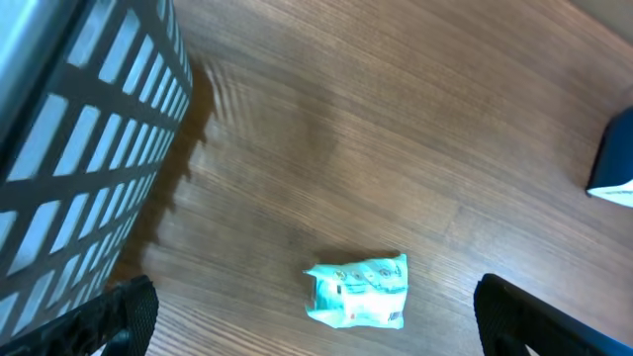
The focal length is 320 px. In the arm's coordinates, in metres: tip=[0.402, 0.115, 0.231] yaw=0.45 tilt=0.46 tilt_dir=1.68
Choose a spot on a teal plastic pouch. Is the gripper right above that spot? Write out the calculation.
Teal plastic pouch: pixel (358, 291)
Spot straight below the gripper: (278, 205)
Gap right in the picture ≈ 0.076 m
Gap up in the picture ≈ -0.080 m
Picture right, in the arm's axes = (cos(yaw), sin(yaw)) = (cos(0.45), sin(0.45)) = (0.900, 0.435)
Picture up, in the arm's axes = (-sin(yaw), cos(yaw)) = (-0.435, 0.900)
Move = gap right · picture right + gap up · picture up = 0.076 · (0.900, 0.435) + (-0.080) · (-0.435, 0.900) = (0.103, -0.039) m
New position = tip + move = (0.402, 0.115) + (0.103, -0.039) = (0.505, 0.076) m
Distance to move = √(0.103² + (-0.039)²) = 0.110 m
Lined up (within 0.02 m)? 0.110 ≥ 0.02, so no
